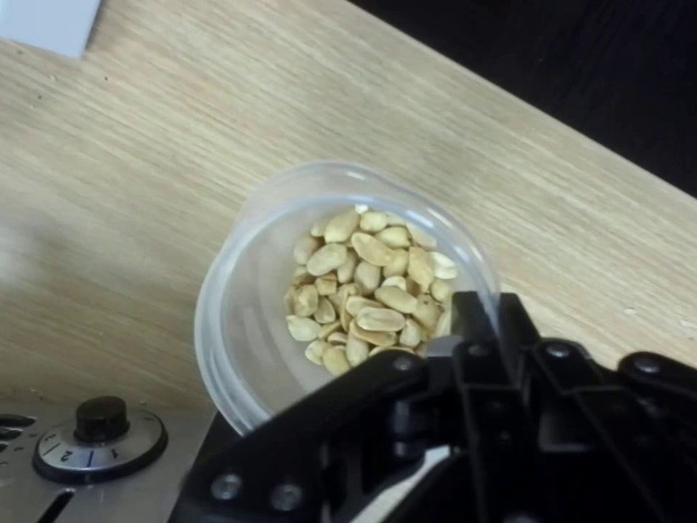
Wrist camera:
Between the spot at pixel 530,259 and the peanuts at 369,290, the distance is 11.3 cm.
Between the spot at pixel 507,401 and the spot at pixel 446,165, the distance is 17.5 cm.
Between the spot at pixel 375,362 and the spot at pixel 470,53, the distance is 95.9 cm.
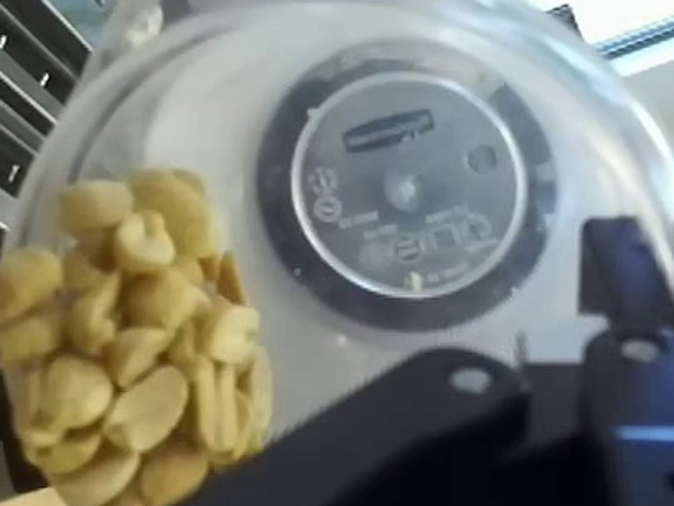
Between the spot at pixel 93,360 and the spot at pixel 394,378, the distance is 6.6 cm.
Between the spot at pixel 261,12 and the spot at pixel 397,295, the distance is 4.9 cm.
Between the spot at pixel 406,238 and the spot at pixel 150,332, the distance is 4.1 cm.
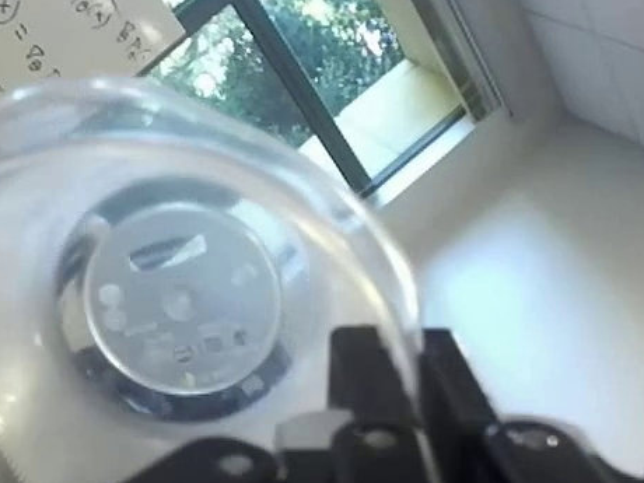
Between the tipped bowl at 177,310 and the spot at pixel 247,10, the distance is 416.2 cm.
Between the spot at pixel 221,465 and the spot at pixel 521,331, the distance is 405.6 cm.
Between the spot at pixel 455,56 and the spot at pixel 23,163, the distance is 434.9 cm.
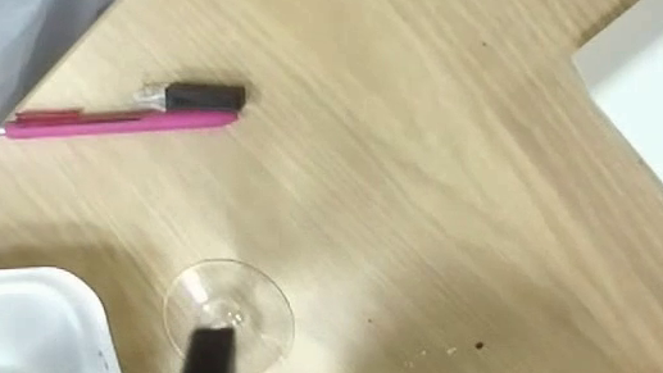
Between the spot at pixel 440,213 and the spot at pixel 657,265, the distance is 11.6 cm.
Between the spot at pixel 587,66 and the spot at pixel 498,326, the distance is 16.0 cm.
Between the spot at pixel 630,295 and the spot at pixel 290,135, the distance is 20.2 cm.
